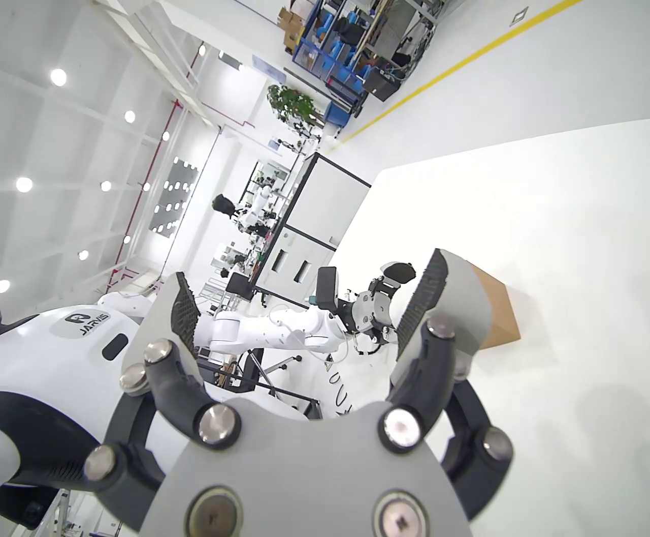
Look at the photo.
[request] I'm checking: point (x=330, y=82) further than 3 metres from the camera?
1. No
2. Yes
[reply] 2
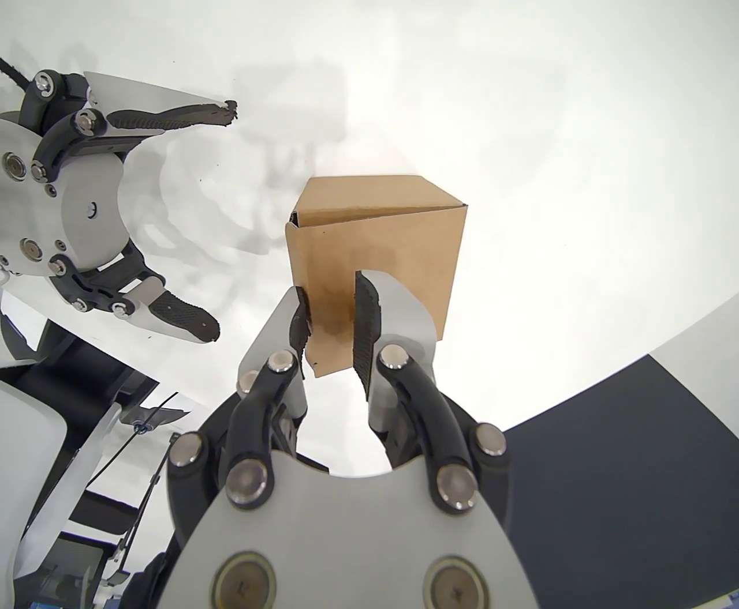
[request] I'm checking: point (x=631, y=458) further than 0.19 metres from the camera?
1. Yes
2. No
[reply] 1
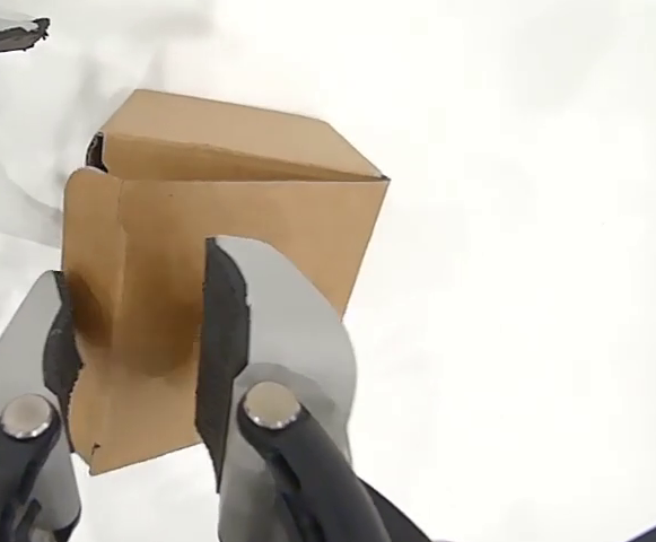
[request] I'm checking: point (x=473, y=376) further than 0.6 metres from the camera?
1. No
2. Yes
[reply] 1
